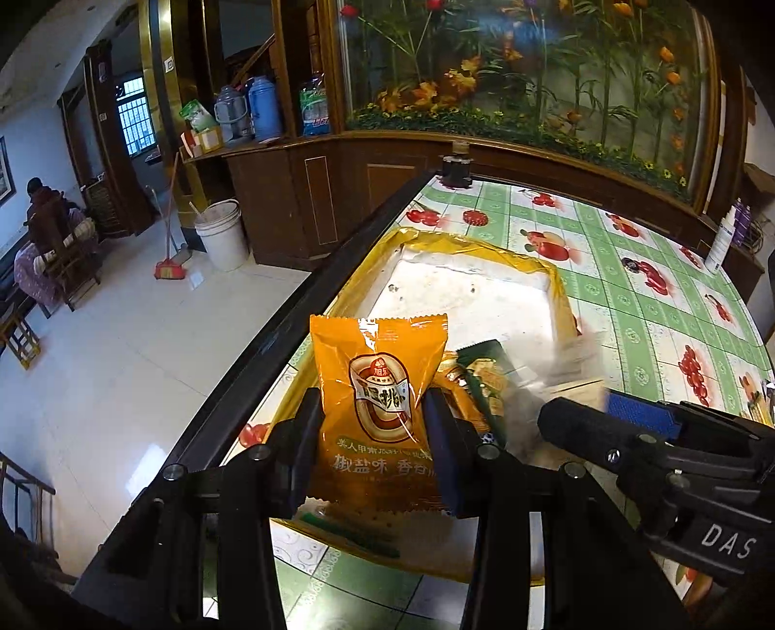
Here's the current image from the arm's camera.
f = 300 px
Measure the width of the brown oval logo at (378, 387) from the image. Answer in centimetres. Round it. approximately 2 cm
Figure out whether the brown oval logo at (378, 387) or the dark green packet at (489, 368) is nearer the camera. the brown oval logo
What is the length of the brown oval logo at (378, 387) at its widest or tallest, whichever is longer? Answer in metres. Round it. approximately 0.04 m
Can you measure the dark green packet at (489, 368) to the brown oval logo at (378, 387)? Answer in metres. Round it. approximately 0.11 m
